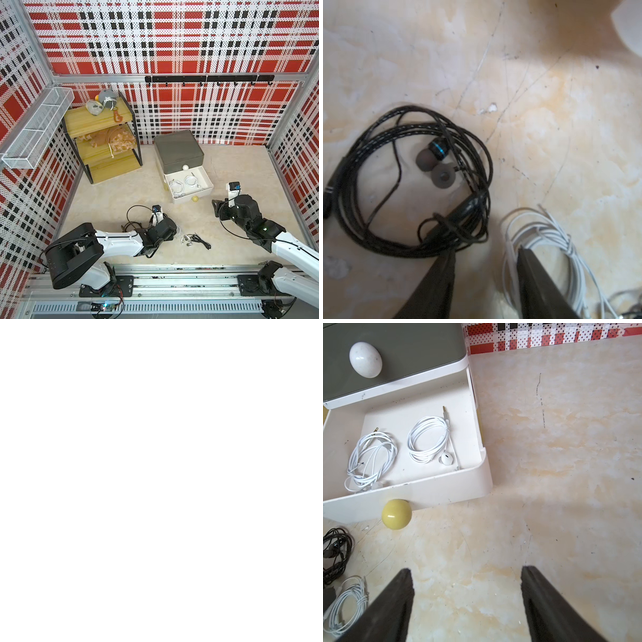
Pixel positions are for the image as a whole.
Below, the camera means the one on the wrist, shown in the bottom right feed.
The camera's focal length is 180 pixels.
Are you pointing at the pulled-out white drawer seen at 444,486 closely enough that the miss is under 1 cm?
No.
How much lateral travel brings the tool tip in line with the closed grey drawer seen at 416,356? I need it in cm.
Left: 5.5 cm.
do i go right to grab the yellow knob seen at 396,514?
No.
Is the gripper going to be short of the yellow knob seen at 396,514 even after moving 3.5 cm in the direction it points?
Yes.
